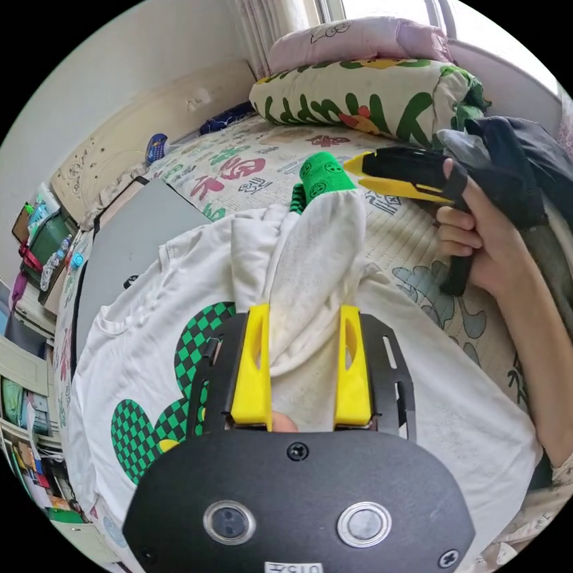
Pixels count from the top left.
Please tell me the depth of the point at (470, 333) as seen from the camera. Maybe 24 cm.
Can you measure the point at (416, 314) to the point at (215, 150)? I'd say 151 cm.
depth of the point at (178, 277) It's about 46 cm away.
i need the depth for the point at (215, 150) Looks like 112 cm.
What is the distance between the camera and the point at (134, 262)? I'd say 59 cm.
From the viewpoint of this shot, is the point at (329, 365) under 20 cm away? Nope.
